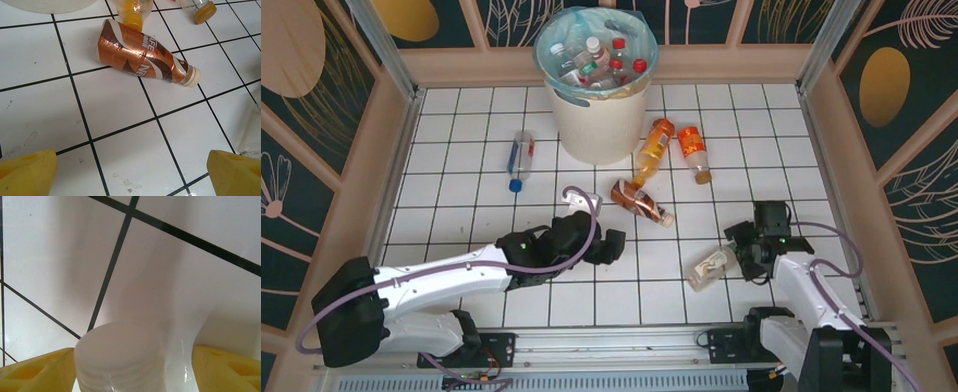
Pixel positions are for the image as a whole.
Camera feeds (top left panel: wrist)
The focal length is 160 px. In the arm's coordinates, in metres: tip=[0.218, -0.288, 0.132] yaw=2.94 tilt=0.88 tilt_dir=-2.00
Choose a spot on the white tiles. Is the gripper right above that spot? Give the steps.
White tiles: at (118, 102)
Spot straight below the gripper: (106, 161)
Offset right in the image ≈ 0.013 m
Offset up in the image ≈ 0.080 m
Image right, in the arm's axes = (cos(yaw), sin(yaw)) = (cos(2.94), sin(2.94)) = (-0.980, 0.200)
Image up, in the arm's axes = (-sin(yaw), cos(yaw)) = (-0.200, -0.980)
Move = offset right × image right + offset up × image up = 0.013 × (-0.980, 0.200) + 0.080 × (-0.200, -0.980) = (-0.029, -0.076) m
Goal = tip + move = (0.218, -0.288) + (-0.029, -0.076) = (0.189, -0.364) m
Length of the move = √((-0.029)² + (-0.076)²) = 0.081 m
Lined up (within 0.02 m)? 0.081 ≥ 0.02, so no
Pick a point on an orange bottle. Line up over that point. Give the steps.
Orange bottle: at (132, 9)
Spot straight below the gripper: (106, 161)
Offset right in the image ≈ 0.024 m
Offset up in the image ≈ 0.222 m
Image right, in the arm's axes = (cos(yaw), sin(yaw)) = (cos(2.94), sin(2.94)) = (-0.980, 0.200)
Image up, in the arm's axes = (-sin(yaw), cos(yaw)) = (-0.200, -0.980)
Move = offset right × image right + offset up × image up = 0.024 × (-0.980, 0.200) + 0.222 × (-0.200, -0.980) = (-0.068, -0.213) m
Goal = tip + move = (0.218, -0.288) + (-0.068, -0.213) = (0.150, -0.501) m
Length of the move = √((-0.068)² + (-0.213)²) = 0.224 m
Lined up already (within 0.02 m)? 0.224 ≥ 0.02, so no
